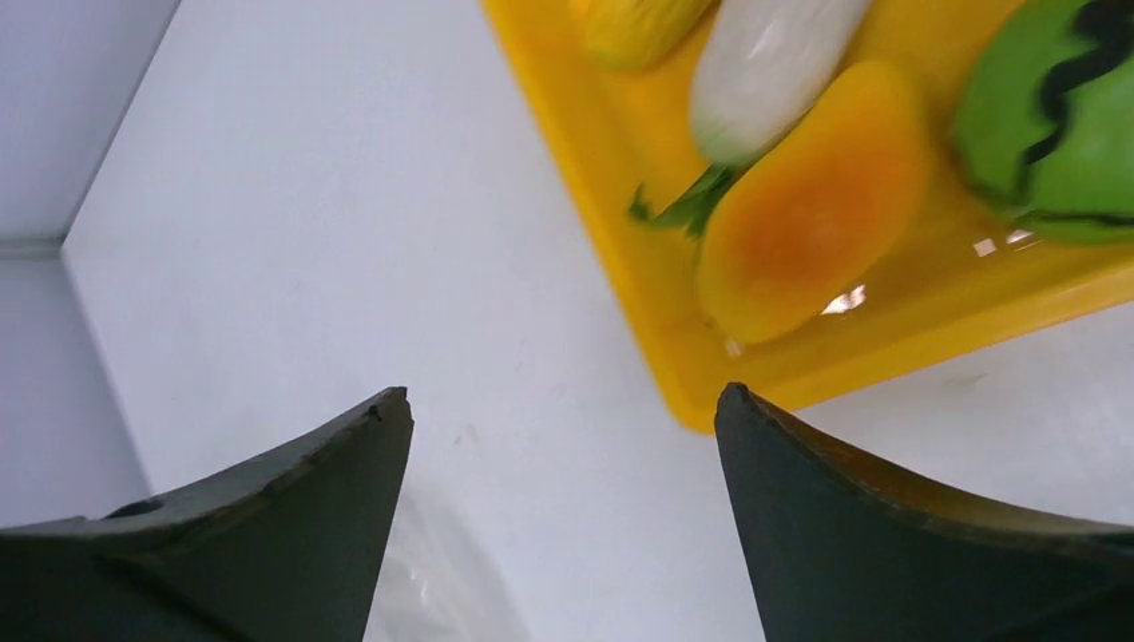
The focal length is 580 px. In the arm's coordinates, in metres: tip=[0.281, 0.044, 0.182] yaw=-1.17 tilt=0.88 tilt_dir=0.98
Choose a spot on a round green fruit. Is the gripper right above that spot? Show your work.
Round green fruit: pixel (1045, 117)
Where the gripper would land: (717, 318)
Offset right in the picture ~ 0.103 m
Offset up in the picture ~ 0.072 m
Picture right, in the arm's axes = (cos(yaw), sin(yaw)) = (cos(-1.17), sin(-1.17)) = (0.390, -0.921)
Picture up, in the arm's axes = (-sin(yaw), cos(yaw)) = (0.921, 0.390)
Move = offset right * picture right + offset up * picture up = 0.103 * (0.390, -0.921) + 0.072 * (0.921, 0.390) = (0.106, -0.067) m
Target = tip + move = (0.281, 0.044) + (0.106, -0.067) = (0.387, -0.023) m
Length of the move = sqrt(0.106**2 + (-0.067)**2) = 0.125 m
Lined up (within 0.02 m)? 0.125 >= 0.02, so no
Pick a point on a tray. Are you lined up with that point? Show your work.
Tray: pixel (974, 284)
Where the gripper would land: (717, 318)
Offset right in the picture ~ 0.096 m
Offset up in the picture ~ 0.018 m
Picture right, in the arm's axes = (cos(yaw), sin(yaw)) = (cos(-1.17), sin(-1.17)) = (0.390, -0.921)
Picture up, in the arm's axes = (-sin(yaw), cos(yaw)) = (0.921, 0.390)
Move = offset right * picture right + offset up * picture up = 0.096 * (0.390, -0.921) + 0.018 * (0.921, 0.390) = (0.054, -0.081) m
Target = tip + move = (0.281, 0.044) + (0.054, -0.081) = (0.335, -0.037) m
Length of the move = sqrt(0.054**2 + (-0.081)**2) = 0.097 m
Lined up (within 0.02 m)? 0.097 >= 0.02, so no
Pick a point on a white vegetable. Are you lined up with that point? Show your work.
White vegetable: pixel (781, 39)
Where the gripper would land: (717, 318)
Offset right in the picture ~ 0.023 m
Offset up in the picture ~ 0.112 m
Picture right, in the arm's axes = (cos(yaw), sin(yaw)) = (cos(-1.17), sin(-1.17)) = (0.390, -0.921)
Picture up, in the arm's axes = (-sin(yaw), cos(yaw)) = (0.921, 0.390)
Move = offset right * picture right + offset up * picture up = 0.023 * (0.390, -0.921) + 0.112 * (0.921, 0.390) = (0.112, 0.022) m
Target = tip + move = (0.281, 0.044) + (0.112, 0.022) = (0.393, 0.066) m
Length of the move = sqrt(0.112**2 + 0.022**2) = 0.114 m
Lined up (within 0.02 m)? 0.114 >= 0.02, so no
